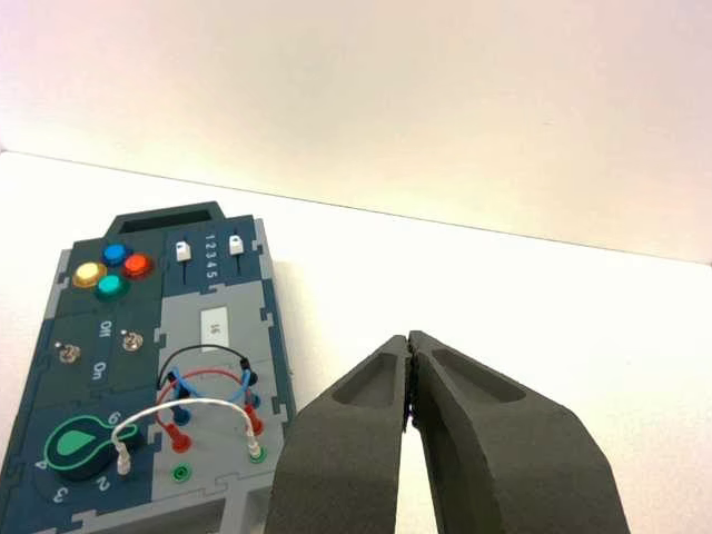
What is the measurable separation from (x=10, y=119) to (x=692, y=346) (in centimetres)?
105.5

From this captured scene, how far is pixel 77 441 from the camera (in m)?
0.366

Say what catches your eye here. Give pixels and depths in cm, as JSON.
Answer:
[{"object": "bottom slider", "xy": [183, 251], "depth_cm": 52.0}]

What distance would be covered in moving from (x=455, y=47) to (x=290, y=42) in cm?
19.9

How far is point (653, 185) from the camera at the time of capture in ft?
1.853

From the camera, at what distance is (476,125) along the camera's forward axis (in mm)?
577

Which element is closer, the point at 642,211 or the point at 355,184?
the point at 642,211

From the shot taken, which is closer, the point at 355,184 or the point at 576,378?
the point at 576,378

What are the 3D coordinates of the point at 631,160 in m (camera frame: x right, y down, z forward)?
(0.333, -0.129, 0.551)

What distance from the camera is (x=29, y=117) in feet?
2.590

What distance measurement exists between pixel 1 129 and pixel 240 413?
2.498 feet

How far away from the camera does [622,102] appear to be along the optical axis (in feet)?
1.666

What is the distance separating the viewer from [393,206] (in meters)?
0.708

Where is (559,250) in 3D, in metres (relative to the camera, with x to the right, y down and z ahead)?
(0.280, -0.022, 0.637)

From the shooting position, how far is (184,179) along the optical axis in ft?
2.584

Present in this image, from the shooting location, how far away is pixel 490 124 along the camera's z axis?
572 millimetres

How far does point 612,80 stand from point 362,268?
36.3 centimetres
